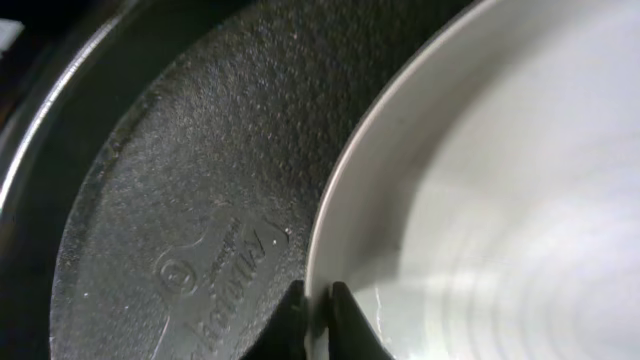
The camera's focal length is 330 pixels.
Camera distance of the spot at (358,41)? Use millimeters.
About 89 mm from the camera.
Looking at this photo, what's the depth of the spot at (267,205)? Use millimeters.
Roughly 104 mm.
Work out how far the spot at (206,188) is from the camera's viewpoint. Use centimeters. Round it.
Estimated at 11 cm.
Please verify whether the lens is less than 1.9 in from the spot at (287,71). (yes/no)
No.
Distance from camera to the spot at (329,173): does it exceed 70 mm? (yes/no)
Yes.
